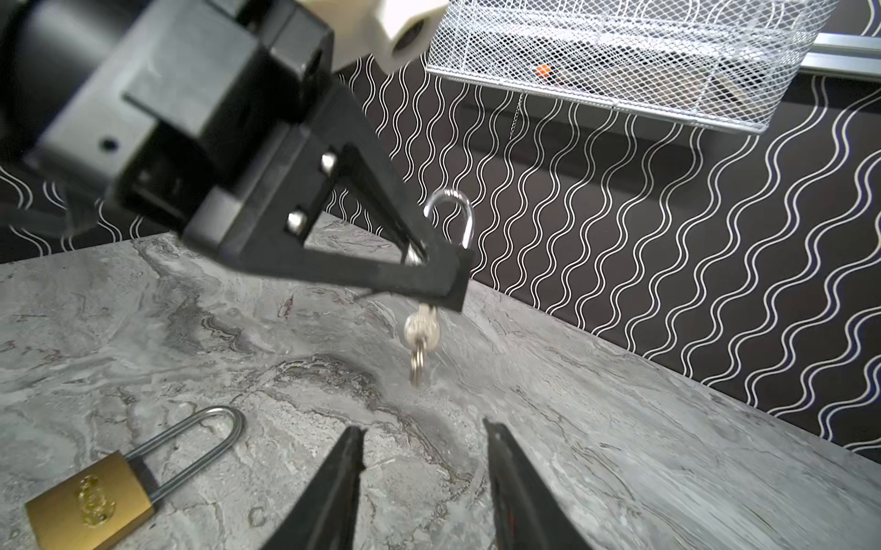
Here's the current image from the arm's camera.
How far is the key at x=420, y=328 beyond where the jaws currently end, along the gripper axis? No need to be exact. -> 5 centimetres.
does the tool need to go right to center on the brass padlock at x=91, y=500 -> No.
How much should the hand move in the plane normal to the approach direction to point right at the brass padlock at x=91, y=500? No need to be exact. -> Left 21 centimetres / down 13 centimetres.
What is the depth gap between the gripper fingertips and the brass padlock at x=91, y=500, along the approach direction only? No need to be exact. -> 5 centimetres.
